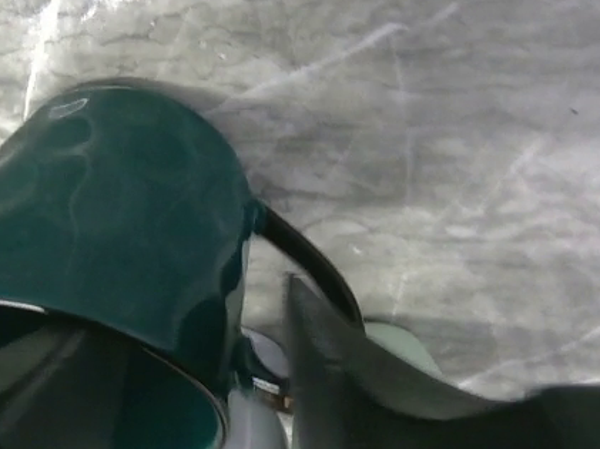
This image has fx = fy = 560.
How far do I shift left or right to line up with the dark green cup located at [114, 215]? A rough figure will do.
Probably 2 centimetres left.
